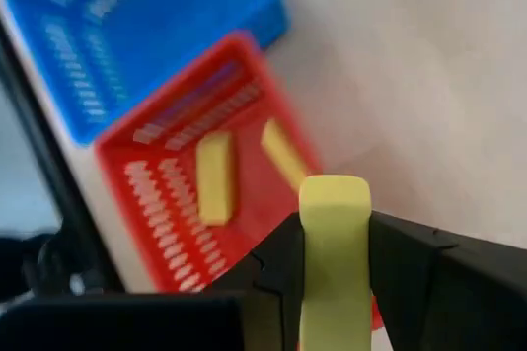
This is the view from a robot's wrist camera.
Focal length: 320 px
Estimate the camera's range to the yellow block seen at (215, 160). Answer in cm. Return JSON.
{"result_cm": 20.5}
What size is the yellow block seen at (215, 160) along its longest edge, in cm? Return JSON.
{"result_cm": 5.9}
